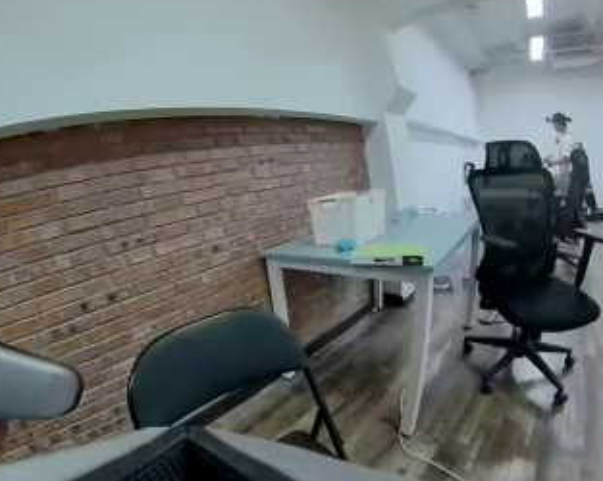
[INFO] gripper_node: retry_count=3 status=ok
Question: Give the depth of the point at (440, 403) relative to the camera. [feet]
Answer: Looks like 4.3 ft.

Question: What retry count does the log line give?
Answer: The retry count is 3.

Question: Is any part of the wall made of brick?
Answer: Yes, part of it is.

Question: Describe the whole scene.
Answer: A light-topped table with white legs stands near a wall that is partly brick and partly white, with white containers and a flat green item on it. A dark folding chair is in front and a black mesh office chair is to the right, on a wood-look floor. Someone wearing a dark hat is farther back in the room, under bright ceiling lights.

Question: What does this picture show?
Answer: It shows an indoor workspace with a table, chairs, a brick wall section and a person in the background.

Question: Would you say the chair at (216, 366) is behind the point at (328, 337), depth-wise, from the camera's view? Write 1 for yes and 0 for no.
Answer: 0

